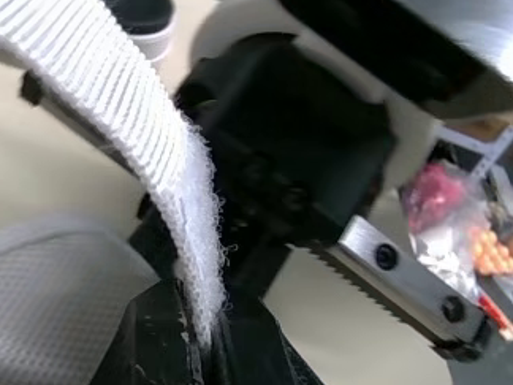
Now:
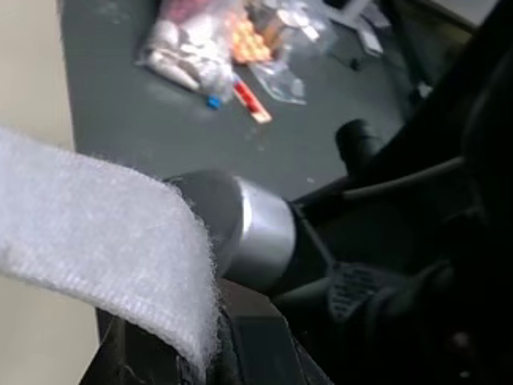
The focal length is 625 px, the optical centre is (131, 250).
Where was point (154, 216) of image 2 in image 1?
moved
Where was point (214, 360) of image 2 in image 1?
on the gripper
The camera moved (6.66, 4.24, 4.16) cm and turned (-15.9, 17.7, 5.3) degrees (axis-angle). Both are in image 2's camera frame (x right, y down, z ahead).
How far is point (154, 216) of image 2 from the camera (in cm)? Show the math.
Match in image 1: it moved, so can't triangulate
Estimated depth ≈ 7.5 cm
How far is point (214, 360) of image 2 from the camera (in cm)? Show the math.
Match in image 1: it moves with the camera, so can't triangulate
Estimated depth ≈ 7.4 cm
